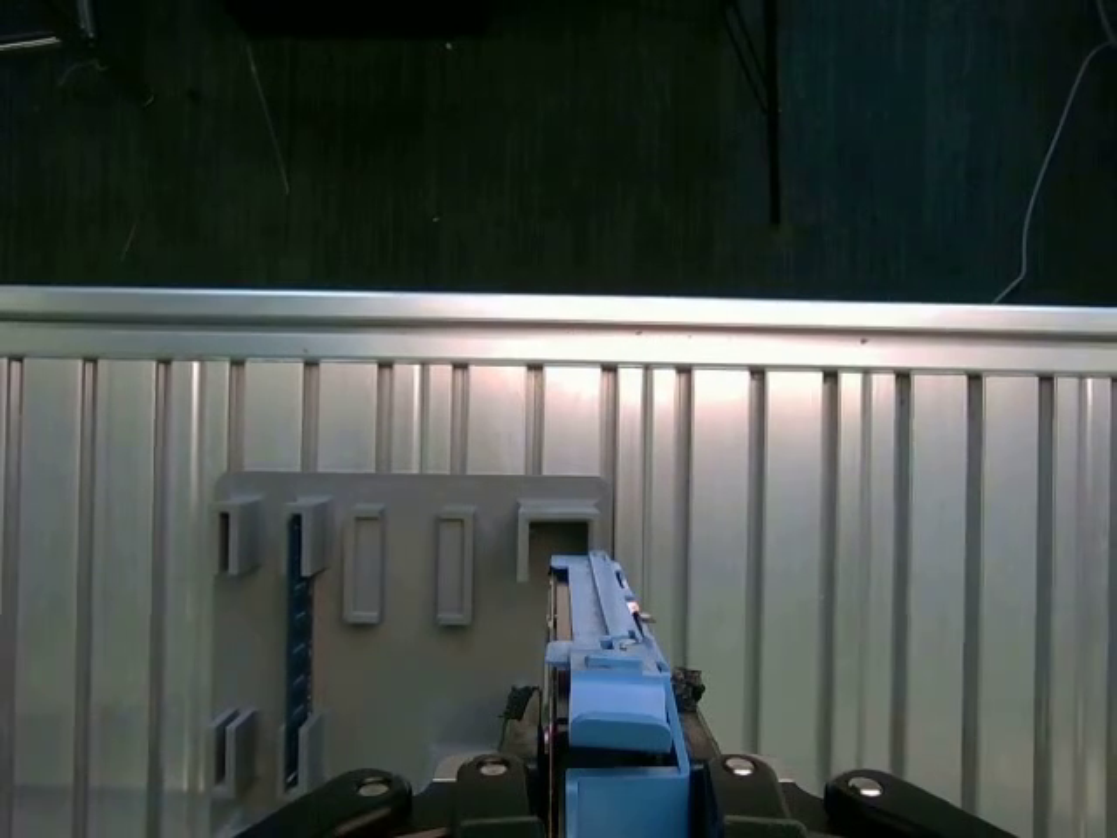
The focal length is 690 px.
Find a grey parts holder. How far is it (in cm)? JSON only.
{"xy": [416, 571], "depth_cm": 35.4}
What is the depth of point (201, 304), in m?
0.362
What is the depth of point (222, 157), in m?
1.180
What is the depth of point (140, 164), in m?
1.182
